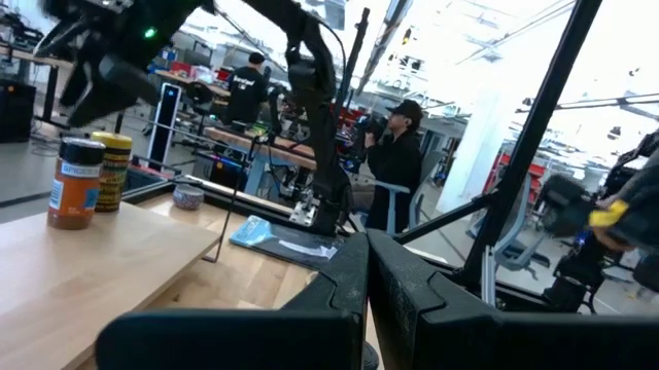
To get the jar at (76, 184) out of the picture by the longest sideways route, do I slide it right or left?
Answer: right
As the wrist camera sees it, which direction, left or right, brings the gripper toward contact with the lid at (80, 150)?
Answer: left
Is a left pan the correct fix for the jar being off-centre?
Answer: yes
Pushing it away from the image centre, which direction does the lid go: left or right?
Answer: left
